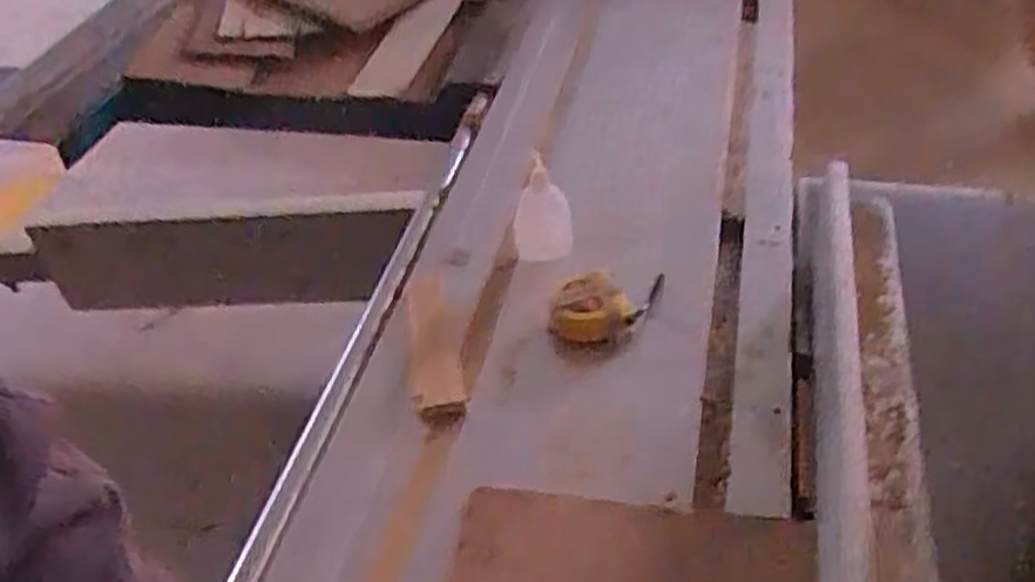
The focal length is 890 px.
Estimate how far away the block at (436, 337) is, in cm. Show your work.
Opposite edges: (424, 275), (441, 412)
Physical size ≈ 9.9 cm
Size in the image = √((441 − 424)² + (412 − 275)²) = 138 px
Distance from the camera = focal length × physical size ÷ size in the image = 890 × 9.9 ÷ 138 = 63.8 cm
